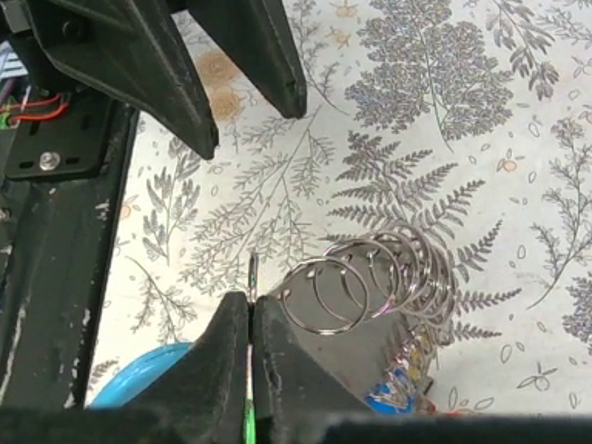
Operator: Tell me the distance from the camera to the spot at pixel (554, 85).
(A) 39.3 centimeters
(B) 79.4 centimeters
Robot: (A)
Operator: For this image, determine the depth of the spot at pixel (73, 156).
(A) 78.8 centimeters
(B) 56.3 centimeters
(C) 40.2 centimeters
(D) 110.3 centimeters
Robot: (C)
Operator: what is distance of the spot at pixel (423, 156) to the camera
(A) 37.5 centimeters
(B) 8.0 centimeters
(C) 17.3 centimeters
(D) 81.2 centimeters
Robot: (A)
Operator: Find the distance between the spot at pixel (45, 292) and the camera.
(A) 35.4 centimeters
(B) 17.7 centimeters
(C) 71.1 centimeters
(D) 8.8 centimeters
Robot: (A)
